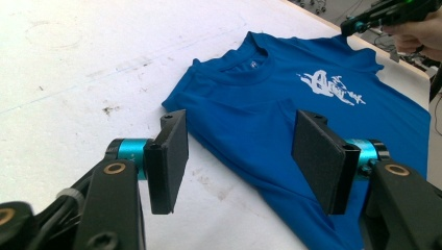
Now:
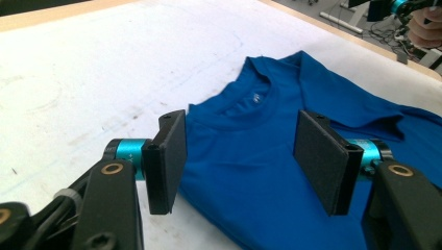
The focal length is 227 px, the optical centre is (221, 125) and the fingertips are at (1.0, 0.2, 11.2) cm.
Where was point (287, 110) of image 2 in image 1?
[280, 78]
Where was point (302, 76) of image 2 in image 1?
[297, 55]
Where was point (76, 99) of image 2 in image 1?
[94, 45]
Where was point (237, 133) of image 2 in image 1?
[234, 87]
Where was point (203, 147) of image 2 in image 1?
[204, 93]
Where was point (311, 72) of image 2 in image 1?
[306, 53]
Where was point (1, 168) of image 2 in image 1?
[30, 85]
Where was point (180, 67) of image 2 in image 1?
[188, 34]
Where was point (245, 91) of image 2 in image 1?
[244, 58]
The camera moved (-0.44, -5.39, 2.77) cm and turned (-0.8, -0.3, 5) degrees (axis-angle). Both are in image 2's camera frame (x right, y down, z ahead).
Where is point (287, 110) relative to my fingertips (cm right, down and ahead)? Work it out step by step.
Same point in image 1: (280, 78)
Lens distortion: small
Corrected for the turn = (280, 78) rotated by (0.8, 0.3, -5) degrees = (277, 70)
Disparity in y = 70 - 110 = -40 px
Pixels from centre = 70 - 125 = -55 px
Depth = (focal length * move down - pixels from centre * move ahead) / disparity = (227 * (-5.39) - (-55) * 2.77) / (-40) = (-1223.53 - (-152.35)) / (-40) = -1071.18 / (-40) = 26.8 cm
Right of the camera = (x - centre x) * depth / focal length = (287 - 221) * 26.8 / 227 = 7.8 cm
Down from the camera = (y - centre y) * depth / focal length = (110 - 125) * 26.8 / 227 = -1.8 cm
Offset = (right, down, depth) - fingertips = (7.8, -1.8, 26.8) - (1.0, 0.2, 11.2) = (6.8, -2.0, 15.6) cm
Between the fingers? no
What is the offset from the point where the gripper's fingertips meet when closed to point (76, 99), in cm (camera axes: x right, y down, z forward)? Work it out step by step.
Same point in image 1: (94, 45)
Lens distortion: small
Corrected for the turn = (94, 45) rotated by (0.8, 0.3, -5) degrees = (88, 53)
Disparity in y = 53 - 99 = -46 px
Pixels from centre = 53 - 125 = -72 px
Depth = (focal length * move down - pixels from centre * move ahead) / disparity = (227 * (-5.39) - (-72) * 2.77) / (-46) = (-1223.53 - (-199.44)) / (-46) = -1024.09 / (-46) = 22.3 cm
Right of the camera = (x - centre x) * depth / focal length = (76 - 221) * 22.3 / 227 = -14.2 cm
Down from the camera = (y - centre y) * depth / focal length = (99 - 125) * 22.3 / 227 = -2.6 cm
Offset = (right, down, depth) - fingertips = (-14.2, -2.6, 22.3) - (1.0, 0.2, 11.2) = (-15.2, -2.8, 11.1) cm
Between the fingers? no
